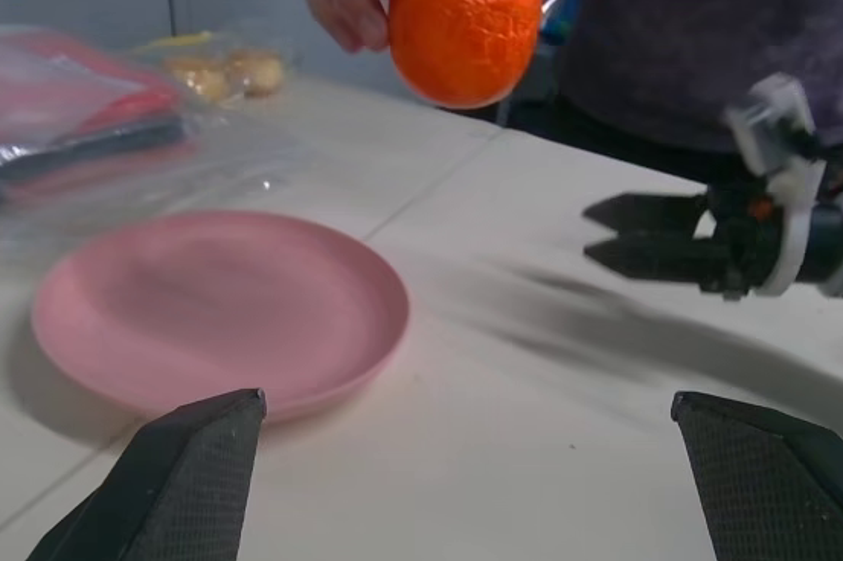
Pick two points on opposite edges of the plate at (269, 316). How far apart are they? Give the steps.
Actual span ≈ 19.0 cm
Endpoints: (34, 306), (406, 323)
Span in the image = √((406 − 34)² + (323 − 306)²) = 372 px
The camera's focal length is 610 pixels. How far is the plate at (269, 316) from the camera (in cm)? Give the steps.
Depth = focal length × actual span ÷ span in the image = 610 × 19.0 ÷ 372 = 31.2 cm
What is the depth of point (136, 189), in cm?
42.9
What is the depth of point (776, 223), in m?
0.318
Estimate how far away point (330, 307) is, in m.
0.366
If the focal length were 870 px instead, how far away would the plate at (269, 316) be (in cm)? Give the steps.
Depth = focal length × actual span ÷ span in the image = 870 × 19.0 ÷ 372 = 44.4 cm
